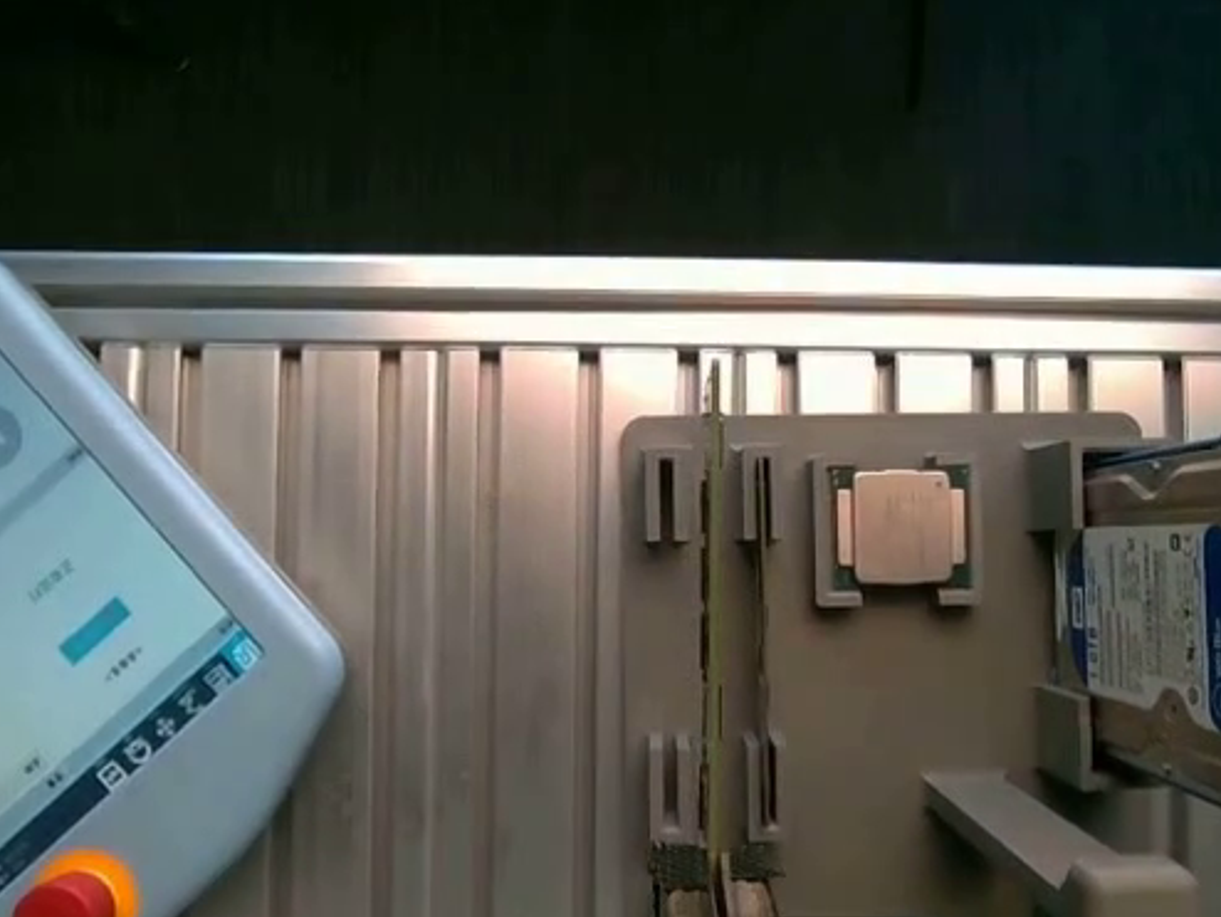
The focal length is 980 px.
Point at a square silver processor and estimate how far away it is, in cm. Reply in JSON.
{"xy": [900, 520], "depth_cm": 37.0}
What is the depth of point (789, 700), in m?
0.379
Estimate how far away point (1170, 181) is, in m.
1.288
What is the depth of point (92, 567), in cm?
34.5
